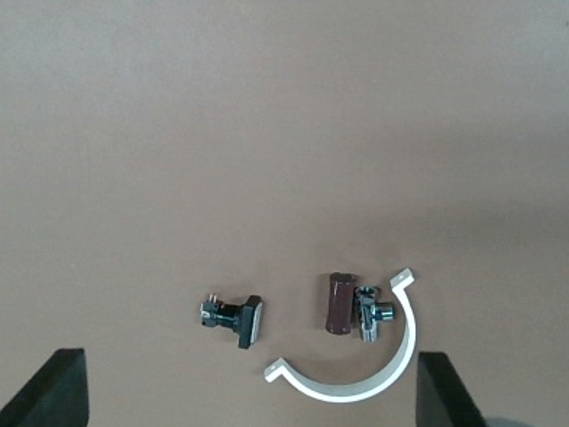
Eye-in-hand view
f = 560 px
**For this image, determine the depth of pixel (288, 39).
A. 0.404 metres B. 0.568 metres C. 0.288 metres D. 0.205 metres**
B

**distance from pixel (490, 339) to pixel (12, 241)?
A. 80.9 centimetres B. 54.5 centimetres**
B

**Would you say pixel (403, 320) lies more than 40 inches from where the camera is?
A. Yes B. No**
B

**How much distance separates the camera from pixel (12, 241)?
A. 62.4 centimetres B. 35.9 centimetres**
A

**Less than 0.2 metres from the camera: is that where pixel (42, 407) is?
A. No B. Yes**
B

